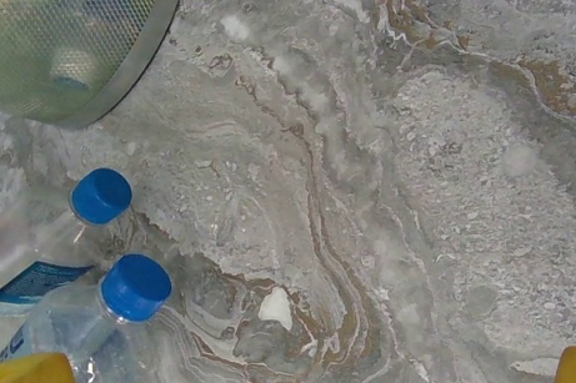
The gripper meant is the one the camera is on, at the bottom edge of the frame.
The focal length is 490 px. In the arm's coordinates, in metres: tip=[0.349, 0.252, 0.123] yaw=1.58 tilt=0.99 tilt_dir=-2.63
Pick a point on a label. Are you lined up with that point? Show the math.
Label: pixel (41, 277)
Spot straight below the gripper: (491, 376)
Gap right in the picture ≈ -0.259 m
Gap up in the picture ≈ 0.065 m
Picture right, in the arm's axes = (cos(yaw), sin(yaw)) = (cos(1.58), sin(1.58)) = (-0.009, 1.000)
Picture up, in the arm's axes = (-sin(yaw), cos(yaw)) = (-1.000, -0.009)
Move = gap right × picture right + gap up × picture up = -0.259 × (-0.009, 1.000) + 0.065 × (-1.000, -0.009) = (-0.063, -0.260) m
Goal = tip + move = (0.349, 0.252) + (-0.063, -0.260) = (0.286, -0.008) m
Distance to move = √((-0.063)² + (-0.260)²) = 0.268 m
Lined up (within 0.02 m)? 0.268 ≥ 0.02, so no
